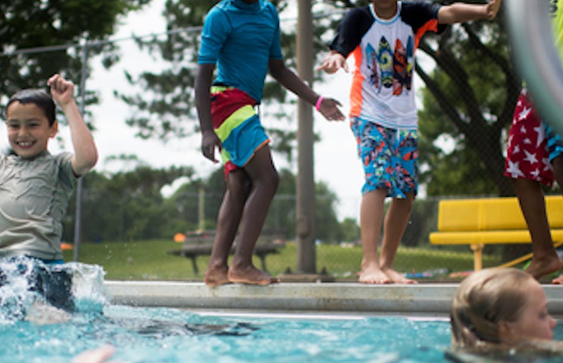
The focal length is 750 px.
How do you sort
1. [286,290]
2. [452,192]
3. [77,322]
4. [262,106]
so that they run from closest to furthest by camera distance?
[77,322], [286,290], [262,106], [452,192]

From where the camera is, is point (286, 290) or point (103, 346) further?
point (286, 290)

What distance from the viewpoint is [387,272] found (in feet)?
13.8

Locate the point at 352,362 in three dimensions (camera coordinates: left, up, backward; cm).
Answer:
(-20, -52, -216)

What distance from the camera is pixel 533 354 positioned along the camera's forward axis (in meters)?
2.16

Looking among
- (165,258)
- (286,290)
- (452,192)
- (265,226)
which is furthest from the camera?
(452,192)

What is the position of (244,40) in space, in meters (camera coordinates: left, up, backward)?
(0.20, 0.78, -4.14)

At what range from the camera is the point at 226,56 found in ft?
13.5

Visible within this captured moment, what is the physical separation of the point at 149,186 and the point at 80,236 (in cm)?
212

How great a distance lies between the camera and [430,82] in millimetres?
10160

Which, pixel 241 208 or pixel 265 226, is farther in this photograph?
pixel 265 226

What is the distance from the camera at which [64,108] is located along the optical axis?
320 cm

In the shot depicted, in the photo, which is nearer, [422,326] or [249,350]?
[249,350]

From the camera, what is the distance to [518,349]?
2.17 metres

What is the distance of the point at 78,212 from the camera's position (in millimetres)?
7746

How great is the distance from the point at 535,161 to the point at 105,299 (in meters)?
2.34

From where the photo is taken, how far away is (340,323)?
10.8 ft

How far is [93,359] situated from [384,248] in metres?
2.89

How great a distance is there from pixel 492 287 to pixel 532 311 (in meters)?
0.14

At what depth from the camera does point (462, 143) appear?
38.8ft

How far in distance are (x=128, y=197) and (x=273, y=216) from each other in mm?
4190

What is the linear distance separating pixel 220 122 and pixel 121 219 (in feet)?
22.3

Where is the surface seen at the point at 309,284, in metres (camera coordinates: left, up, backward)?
(-0.14, -0.53, -3.89)
